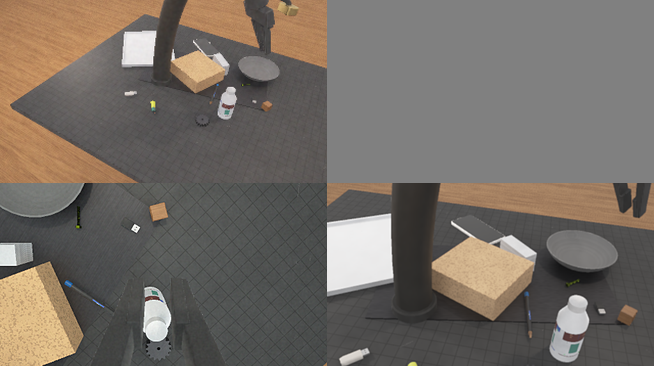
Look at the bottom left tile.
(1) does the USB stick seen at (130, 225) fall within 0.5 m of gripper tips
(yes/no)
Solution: Yes.
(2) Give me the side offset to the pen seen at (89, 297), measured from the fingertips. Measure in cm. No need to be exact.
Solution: left: 12
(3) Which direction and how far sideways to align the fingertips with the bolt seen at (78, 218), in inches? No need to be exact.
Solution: left: 5
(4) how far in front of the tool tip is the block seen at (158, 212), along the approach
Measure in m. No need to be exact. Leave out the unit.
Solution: 0.23
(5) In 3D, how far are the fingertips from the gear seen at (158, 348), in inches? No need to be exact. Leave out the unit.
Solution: 12
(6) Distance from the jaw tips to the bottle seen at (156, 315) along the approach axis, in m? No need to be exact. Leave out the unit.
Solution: 0.10
